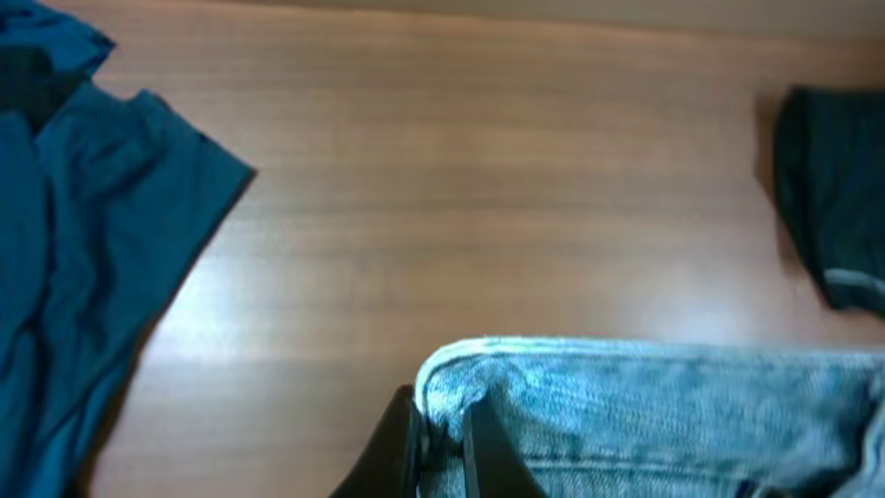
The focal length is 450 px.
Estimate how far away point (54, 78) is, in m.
0.44
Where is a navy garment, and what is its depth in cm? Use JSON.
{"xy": [831, 122], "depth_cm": 48.3}
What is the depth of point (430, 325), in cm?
44.5
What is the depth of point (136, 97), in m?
0.44
